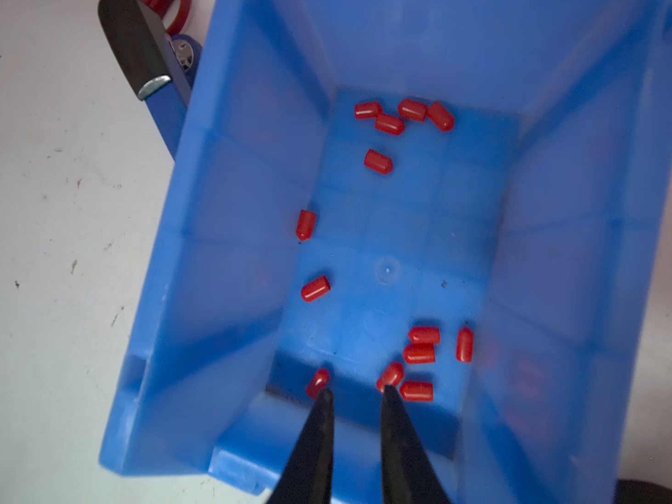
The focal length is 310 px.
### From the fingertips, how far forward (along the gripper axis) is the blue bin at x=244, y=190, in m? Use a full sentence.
The approach-axis offset between the TCP and the blue bin at x=244, y=190 is 0.076 m.

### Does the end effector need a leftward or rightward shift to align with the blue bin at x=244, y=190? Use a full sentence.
For alignment with the blue bin at x=244, y=190, the direction of travel is left.

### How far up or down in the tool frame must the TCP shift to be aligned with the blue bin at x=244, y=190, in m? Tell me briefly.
The gripper should go 0.036 m up.

